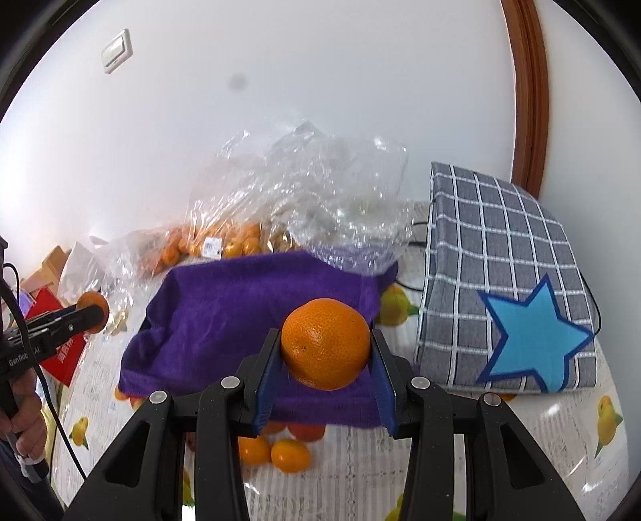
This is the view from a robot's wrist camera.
I'm about to grab the biggest orange. How wide is it?
1.5 in
Which of the purple towel and the biggest orange is the camera farther from?
the purple towel
